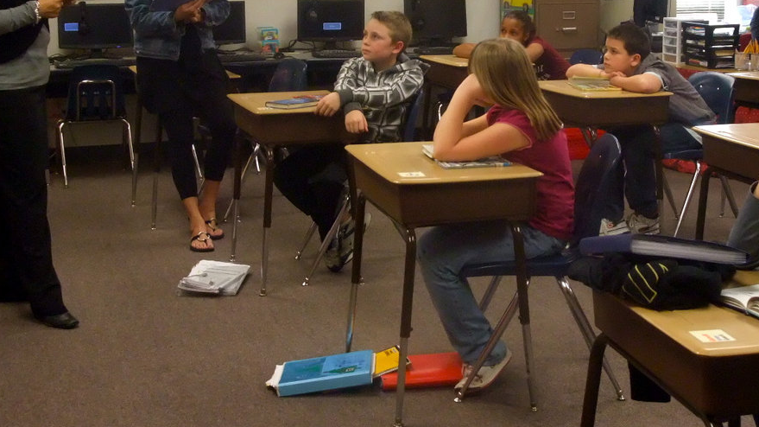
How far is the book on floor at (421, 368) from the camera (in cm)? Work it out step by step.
Endpoints: (381, 376), (462, 373)
Physical size ≈ 25.1 cm
Size in the image = √((462 − 381)² + (376 − 373)²) = 81 px
Focal length ≈ 1040 px
Distance = focal length × physical size ÷ size in the image = 1040 × 25.1 ÷ 81 = 322.3 cm
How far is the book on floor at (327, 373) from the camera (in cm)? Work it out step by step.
Endpoints: (266, 382), (375, 367)
Physical size ≈ 33.8 cm
Size in the image = √((375 − 266)² + (382 − 367)²) = 110 px
Distance = focal length × physical size ÷ size in the image = 1040 × 33.8 ÷ 110 = 319.6 cm
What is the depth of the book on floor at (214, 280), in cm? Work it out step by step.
Endpoints: (181, 279), (242, 284)
Physical size ≈ 25.2 cm
Size in the image = √((242 − 181)² + (284 − 279)²) = 61 px
Distance = focal length × physical size ÷ size in the image = 1040 × 25.2 ÷ 61 = 429.6 cm
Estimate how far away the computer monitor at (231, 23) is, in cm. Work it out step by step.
Endpoints: (229, 1), (229, 44)
Physical size ≈ 30.3 cm
Size in the image = 44 − 1 = 43 px
Distance = focal length × physical size ÷ size in the image = 1040 × 30.3 ÷ 43 = 732.8 cm
